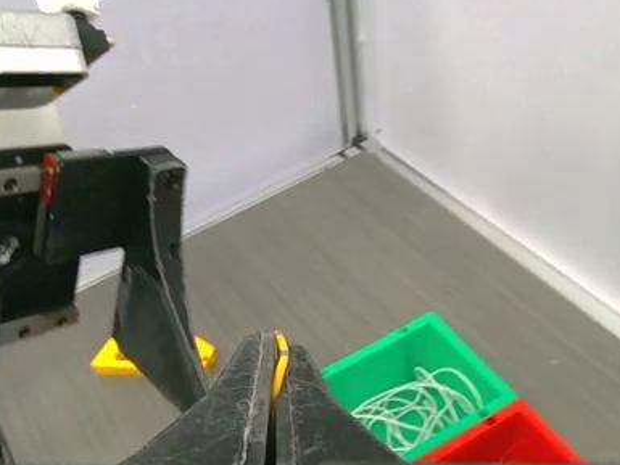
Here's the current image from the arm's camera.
* **point-to-point distance the spot at <297, 259>–the spot at <459, 163> (millimeters):** 237
* **the spot at <583, 304> camera depth (millimeters):** 751
* **closer: the spot at <297, 259> or the spot at <393, 414>:** spot at <393, 414>
* **distance camera to the spot at <47, 57> (millimeters):** 245
* **lens-to-spot at <558, 124> distance (millimeters):** 714
* **shallower of the spot at <459, 163> and the spot at <363, 115>:** spot at <459, 163>
